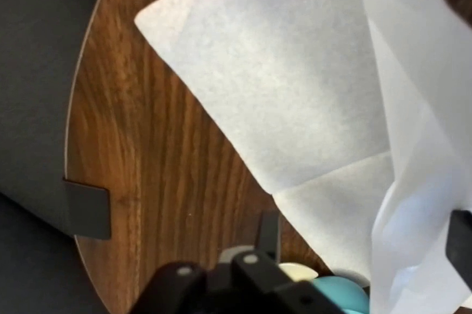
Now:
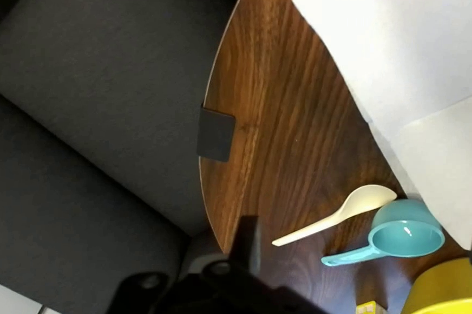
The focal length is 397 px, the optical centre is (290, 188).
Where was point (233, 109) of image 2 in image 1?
[104, 181]
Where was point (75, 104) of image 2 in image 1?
[2, 146]
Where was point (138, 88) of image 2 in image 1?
hidden
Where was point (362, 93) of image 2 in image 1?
[259, 161]
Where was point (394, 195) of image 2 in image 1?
[316, 273]
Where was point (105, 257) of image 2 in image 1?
[39, 313]
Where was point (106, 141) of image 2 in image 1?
[40, 184]
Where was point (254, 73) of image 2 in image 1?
[121, 139]
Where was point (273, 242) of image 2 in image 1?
out of view
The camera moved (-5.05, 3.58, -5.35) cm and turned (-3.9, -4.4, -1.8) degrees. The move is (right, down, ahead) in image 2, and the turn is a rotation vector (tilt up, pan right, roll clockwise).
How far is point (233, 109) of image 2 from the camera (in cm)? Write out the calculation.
Match in image 1: (104, 181)
Lens distortion: small
Corrected for the turn = (104, 181) rotated by (3.9, 4.4, 1.8) degrees = (140, 149)
Disparity in x = 140 - 233 = -93 px
Pixels from centre = 140 - 290 = -150 px
Depth = (focal length * move right - pixels from centre * move ahead) / disparity = (397 * (-5.05) - (-150) * (-5.35)) / (-93) = (-2004.85 - 802.5) / (-93) = -2807.35 / (-93) = 30.2 cm
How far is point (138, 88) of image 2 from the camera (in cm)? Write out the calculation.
Match in image 1: hidden, so can't triangulate
Estimated depth: about 108.1 cm
